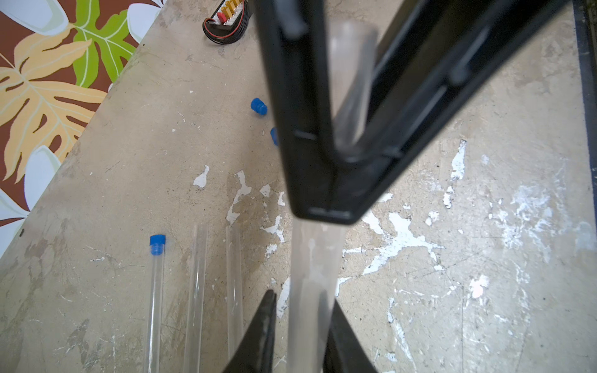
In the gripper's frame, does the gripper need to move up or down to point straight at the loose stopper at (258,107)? In gripper coordinates, the vertical direction toward the loose stopper at (258,107) is up.
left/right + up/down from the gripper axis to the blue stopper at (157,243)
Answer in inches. The in-plane displacement from the gripper axis to the blue stopper at (157,243) amounts to 6.6in to the left and 3.3in down.
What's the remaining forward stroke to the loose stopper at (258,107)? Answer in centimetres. Something like 23.2cm.
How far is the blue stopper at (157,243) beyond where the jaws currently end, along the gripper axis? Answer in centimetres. 13.0cm from the fingertips.
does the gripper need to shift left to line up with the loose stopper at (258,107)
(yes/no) yes
